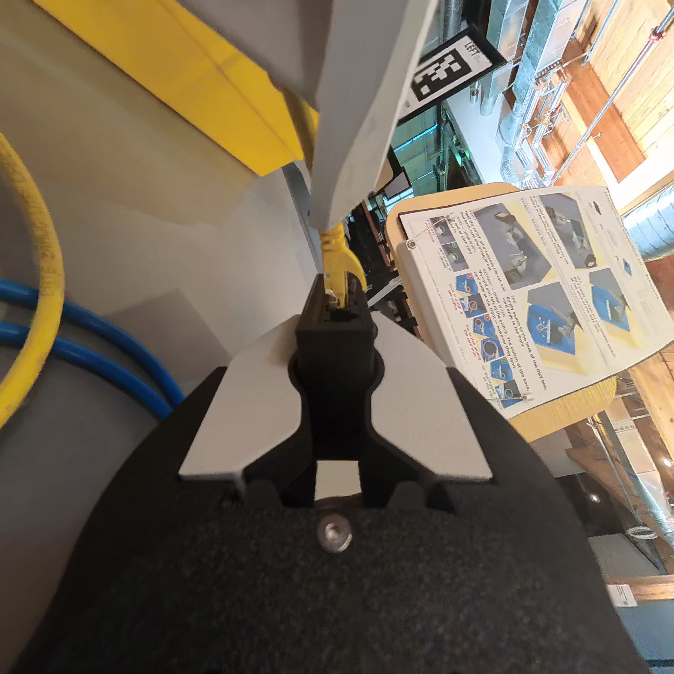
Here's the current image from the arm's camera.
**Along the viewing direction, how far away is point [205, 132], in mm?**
Maybe 250 millimetres.

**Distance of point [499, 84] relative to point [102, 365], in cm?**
The distance is about 595.1 centimetres.

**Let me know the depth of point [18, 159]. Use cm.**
About 10.2 centimetres.

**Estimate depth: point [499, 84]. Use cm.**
Its depth is about 409.7 centimetres.

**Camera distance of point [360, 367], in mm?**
Its depth is about 87 millimetres.

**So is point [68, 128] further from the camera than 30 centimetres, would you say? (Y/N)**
N

